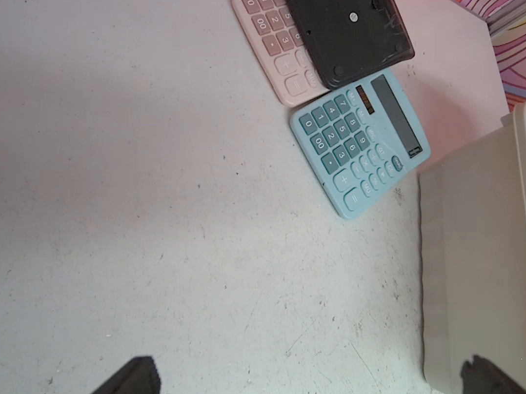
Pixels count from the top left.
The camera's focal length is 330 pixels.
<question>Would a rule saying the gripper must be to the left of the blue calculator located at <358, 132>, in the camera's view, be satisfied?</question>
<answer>yes</answer>
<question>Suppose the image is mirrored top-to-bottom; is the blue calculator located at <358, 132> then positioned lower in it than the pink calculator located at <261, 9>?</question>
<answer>no</answer>
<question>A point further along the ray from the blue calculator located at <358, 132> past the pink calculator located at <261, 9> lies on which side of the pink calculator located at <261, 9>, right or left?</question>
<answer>left</answer>
